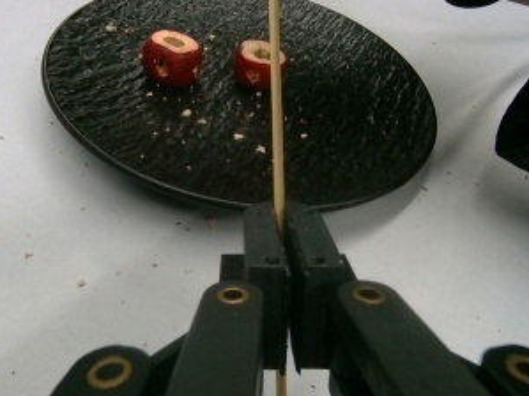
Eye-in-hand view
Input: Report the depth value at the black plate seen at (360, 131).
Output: 8 inches
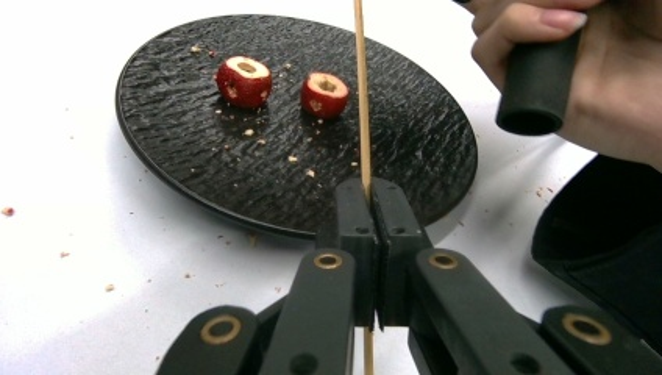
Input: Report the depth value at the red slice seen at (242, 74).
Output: 7 inches
